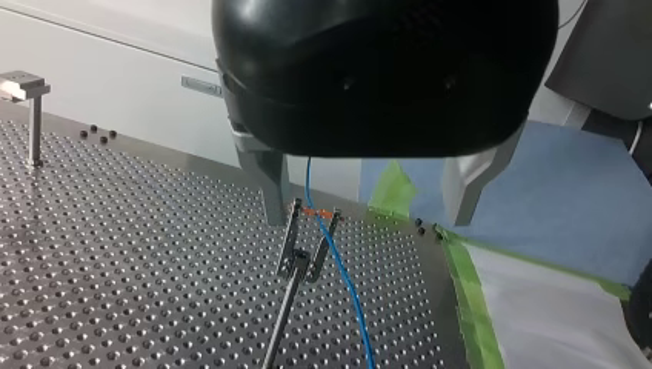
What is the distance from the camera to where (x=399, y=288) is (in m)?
0.57

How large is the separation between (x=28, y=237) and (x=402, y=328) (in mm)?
391

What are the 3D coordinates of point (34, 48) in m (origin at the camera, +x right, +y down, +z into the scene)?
(-0.708, -0.360, 1.116)

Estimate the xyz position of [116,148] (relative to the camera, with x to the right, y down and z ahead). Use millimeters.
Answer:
(-314, -74, 685)

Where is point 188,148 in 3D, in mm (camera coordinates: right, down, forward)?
(-370, -131, 1211)

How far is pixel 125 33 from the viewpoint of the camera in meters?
1.10

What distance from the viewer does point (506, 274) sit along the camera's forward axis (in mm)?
700

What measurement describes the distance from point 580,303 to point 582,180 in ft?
1.36

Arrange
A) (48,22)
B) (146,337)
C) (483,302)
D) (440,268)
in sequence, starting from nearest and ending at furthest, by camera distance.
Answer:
(146,337), (483,302), (440,268), (48,22)

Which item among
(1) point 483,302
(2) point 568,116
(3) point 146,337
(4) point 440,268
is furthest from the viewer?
(2) point 568,116

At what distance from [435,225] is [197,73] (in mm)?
713

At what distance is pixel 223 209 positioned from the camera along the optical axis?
2.026 ft

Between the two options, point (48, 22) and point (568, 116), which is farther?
point (568, 116)

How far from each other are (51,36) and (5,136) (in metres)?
0.61

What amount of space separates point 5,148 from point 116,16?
2.018 feet

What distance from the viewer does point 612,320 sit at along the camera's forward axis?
2.252 feet

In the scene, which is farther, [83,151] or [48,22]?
[48,22]

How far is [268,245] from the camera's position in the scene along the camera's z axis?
0.57 metres

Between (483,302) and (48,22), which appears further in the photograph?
(48,22)

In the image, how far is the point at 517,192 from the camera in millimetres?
964

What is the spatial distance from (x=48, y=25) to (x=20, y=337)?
39.05 inches

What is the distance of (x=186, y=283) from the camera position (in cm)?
46.9

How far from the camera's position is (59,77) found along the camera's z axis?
1.14 meters
